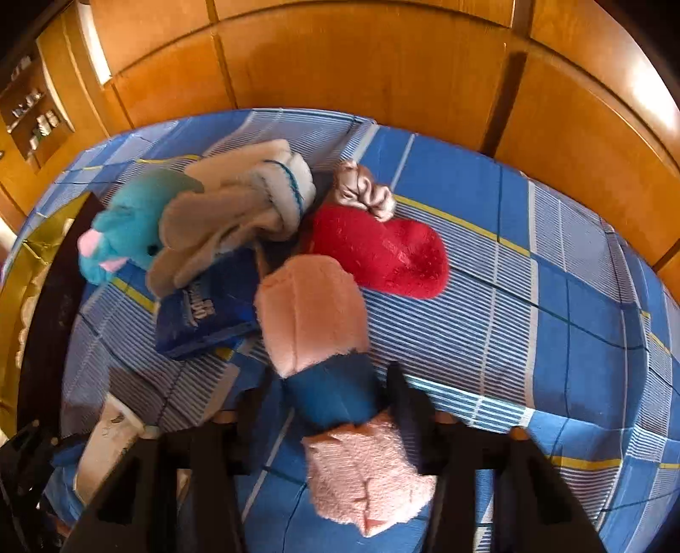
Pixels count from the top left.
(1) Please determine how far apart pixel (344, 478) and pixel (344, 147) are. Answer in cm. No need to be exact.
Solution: It's about 24 centimetres.
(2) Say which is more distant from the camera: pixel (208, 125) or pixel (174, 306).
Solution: Pixel (208, 125) is further away.
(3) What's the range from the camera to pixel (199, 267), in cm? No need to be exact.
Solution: Somewhere near 13 centimetres.
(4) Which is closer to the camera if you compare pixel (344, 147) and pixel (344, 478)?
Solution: The closer one is pixel (344, 478).
